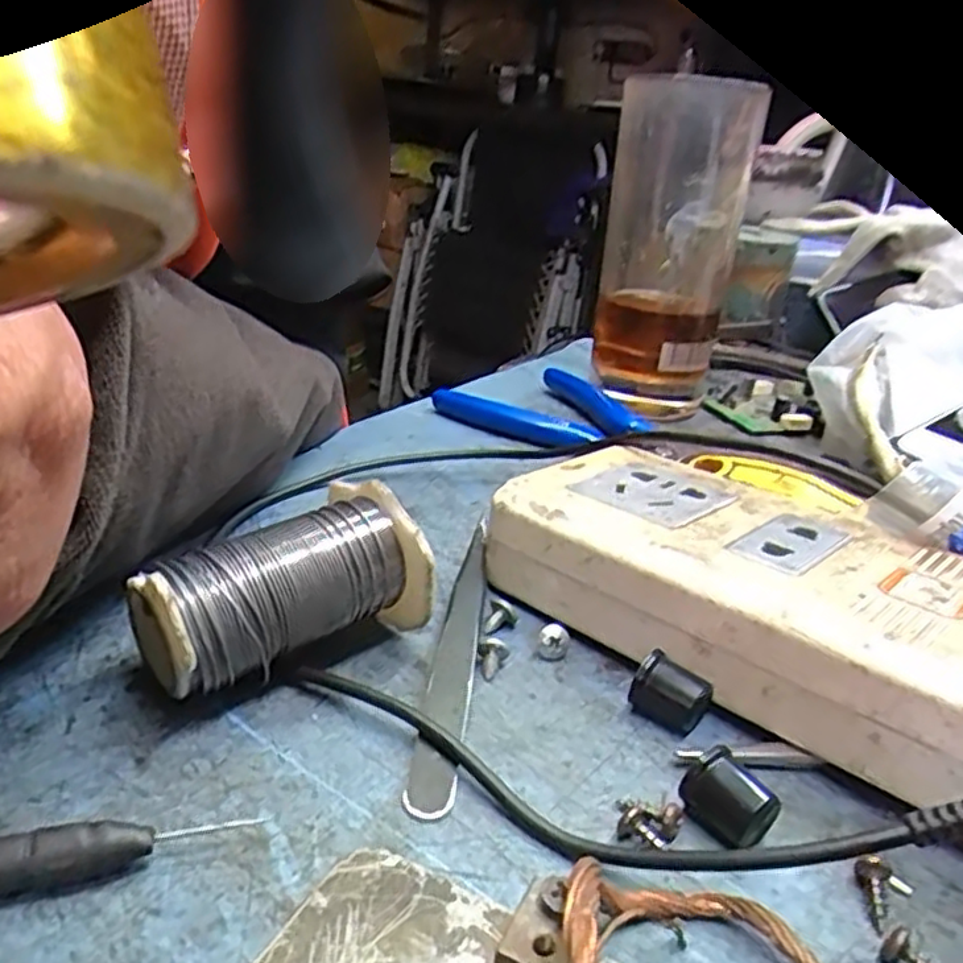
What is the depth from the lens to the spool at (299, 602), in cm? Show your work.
Edge pixels: (132, 630), (426, 540)
Real size across the line of sight ≈ 7.2 cm
Apparent size = √((426 - 132)² + (630 - 540)²) = 307 px
Focal length ≈ 820 px
Distance from the camera = focal length · real size / apparent size = 820 · 7.2 / 307 = 19.2 cm
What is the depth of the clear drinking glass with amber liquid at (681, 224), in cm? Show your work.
Edge pixels: (703, 75), (654, 419)
Real size across the line of sight ≈ 16.1 cm
Apparent size = √((703 - 654)² + (419 - 75)²) = 347 px
Distance from the camera = focal length · real size / apparent size = 820 · 16.1 / 347 = 38.0 cm
